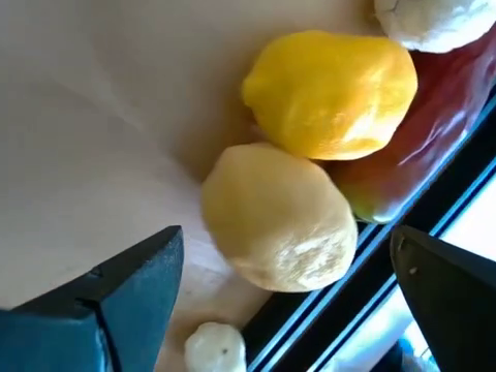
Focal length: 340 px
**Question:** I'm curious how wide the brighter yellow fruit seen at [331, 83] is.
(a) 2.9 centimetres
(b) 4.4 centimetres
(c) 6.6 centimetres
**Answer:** b

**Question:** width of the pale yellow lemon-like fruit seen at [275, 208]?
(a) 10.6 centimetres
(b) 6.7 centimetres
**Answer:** b

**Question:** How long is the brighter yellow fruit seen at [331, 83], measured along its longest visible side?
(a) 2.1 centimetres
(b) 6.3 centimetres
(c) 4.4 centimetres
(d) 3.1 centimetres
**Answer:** b

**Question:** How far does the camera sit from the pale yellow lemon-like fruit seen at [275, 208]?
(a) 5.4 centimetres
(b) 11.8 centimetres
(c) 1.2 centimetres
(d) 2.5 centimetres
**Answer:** b

